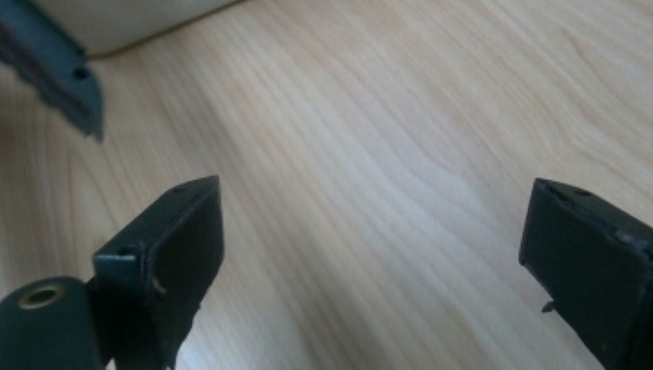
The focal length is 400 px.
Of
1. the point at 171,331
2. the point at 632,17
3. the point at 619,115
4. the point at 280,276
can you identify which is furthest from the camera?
the point at 632,17

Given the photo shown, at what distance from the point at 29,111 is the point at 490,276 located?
215 millimetres

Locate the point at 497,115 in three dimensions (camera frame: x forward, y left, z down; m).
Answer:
(0.166, -0.073, -0.030)

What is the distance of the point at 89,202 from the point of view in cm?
16.1

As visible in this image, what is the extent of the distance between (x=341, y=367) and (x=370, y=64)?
131mm

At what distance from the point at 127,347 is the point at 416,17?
0.192 metres

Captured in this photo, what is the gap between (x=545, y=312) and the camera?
4.97 inches

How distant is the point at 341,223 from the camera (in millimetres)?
148

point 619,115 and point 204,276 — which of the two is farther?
point 619,115

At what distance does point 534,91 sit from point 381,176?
0.080m

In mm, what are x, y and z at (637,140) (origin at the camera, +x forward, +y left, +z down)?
(155, -125, -18)

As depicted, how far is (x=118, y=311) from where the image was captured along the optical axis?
0.205 ft

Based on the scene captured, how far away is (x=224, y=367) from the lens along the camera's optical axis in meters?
0.128

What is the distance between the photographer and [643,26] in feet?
0.604

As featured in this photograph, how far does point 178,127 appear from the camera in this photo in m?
0.176

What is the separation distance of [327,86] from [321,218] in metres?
0.066

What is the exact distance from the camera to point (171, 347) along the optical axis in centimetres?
6.8

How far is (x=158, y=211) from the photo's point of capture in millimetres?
75

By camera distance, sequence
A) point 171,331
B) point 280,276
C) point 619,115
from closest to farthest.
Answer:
point 171,331 → point 280,276 → point 619,115

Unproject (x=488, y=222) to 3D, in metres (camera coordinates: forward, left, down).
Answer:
(0.144, -0.060, 0.014)

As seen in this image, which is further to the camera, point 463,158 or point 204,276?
point 463,158

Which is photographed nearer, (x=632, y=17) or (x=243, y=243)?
(x=243, y=243)

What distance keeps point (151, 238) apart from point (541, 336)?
0.120m
